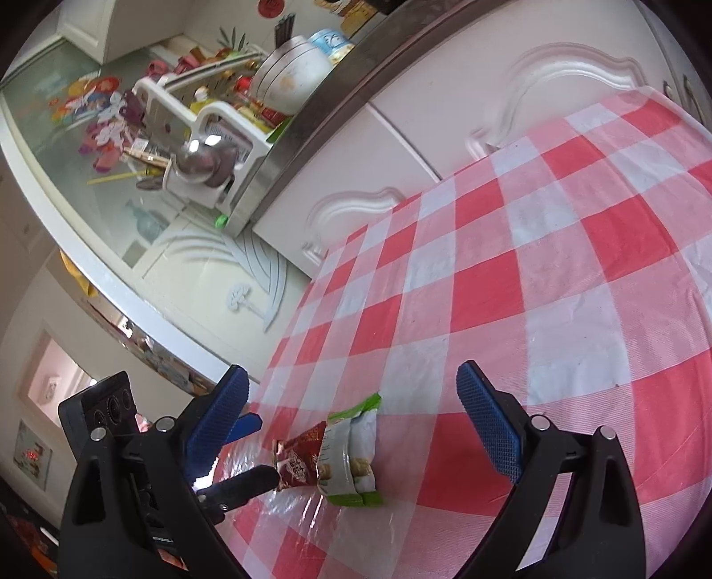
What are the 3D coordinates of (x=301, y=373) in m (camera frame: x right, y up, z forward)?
(-0.060, -0.096, 0.307)

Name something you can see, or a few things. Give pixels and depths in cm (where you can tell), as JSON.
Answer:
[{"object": "white dish rack", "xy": [208, 112], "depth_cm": 34.5}, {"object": "decorated glass panel", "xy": [66, 132]}]

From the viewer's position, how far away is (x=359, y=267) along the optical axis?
0.37 metres

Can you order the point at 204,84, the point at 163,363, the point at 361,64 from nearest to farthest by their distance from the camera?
the point at 361,64, the point at 204,84, the point at 163,363

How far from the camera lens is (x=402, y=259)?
0.945 ft

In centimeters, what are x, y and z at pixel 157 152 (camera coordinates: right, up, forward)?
(-36.7, 26.2, 36.7)

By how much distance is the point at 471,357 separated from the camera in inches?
5.94

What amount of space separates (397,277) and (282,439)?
20.7 cm

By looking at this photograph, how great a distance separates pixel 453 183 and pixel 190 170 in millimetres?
427

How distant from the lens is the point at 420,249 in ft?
0.89

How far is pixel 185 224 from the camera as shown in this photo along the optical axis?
563mm

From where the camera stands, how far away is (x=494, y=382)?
0.13 metres

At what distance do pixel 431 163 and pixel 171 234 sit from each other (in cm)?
58.2

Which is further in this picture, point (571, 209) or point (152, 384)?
point (152, 384)

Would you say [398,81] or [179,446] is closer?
[179,446]

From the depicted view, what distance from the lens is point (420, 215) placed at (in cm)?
31.7

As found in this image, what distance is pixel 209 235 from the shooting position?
1.947 ft

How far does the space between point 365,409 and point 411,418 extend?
0.04 m
